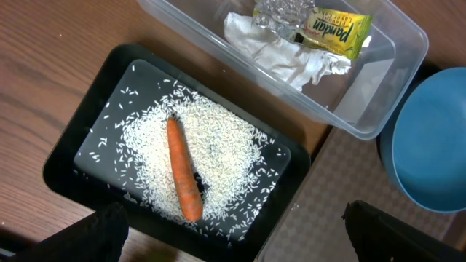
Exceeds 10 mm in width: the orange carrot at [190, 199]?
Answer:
yes
